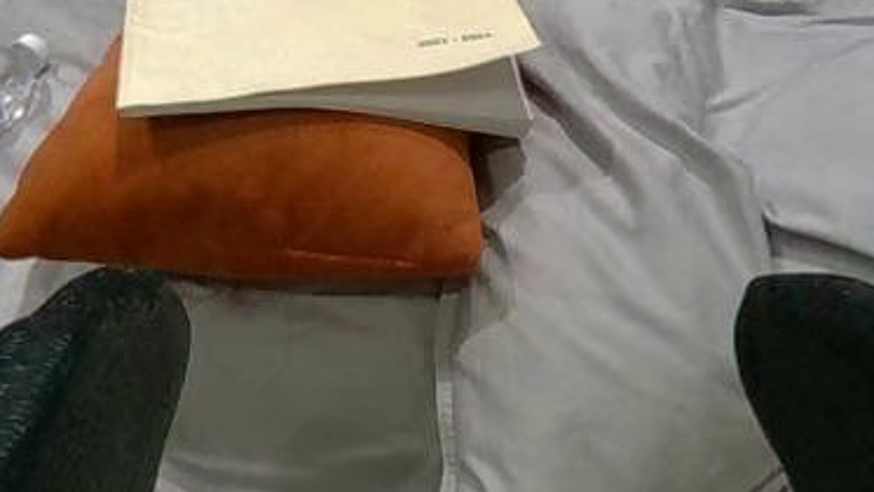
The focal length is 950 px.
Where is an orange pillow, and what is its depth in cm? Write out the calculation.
Pixel: (261, 193)
Edge pixels: (41, 146), (474, 191)
Size in pixels = √((474 - 41)² + (191 - 146)²) = 435 px
Physical size ≈ 21.9 cm
Distance = focal length × physical size / size in pixels = 950 × 21.9 / 435 = 47.8 cm
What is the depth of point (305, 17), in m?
0.502
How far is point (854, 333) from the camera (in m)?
0.080
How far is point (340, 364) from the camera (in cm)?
50.1
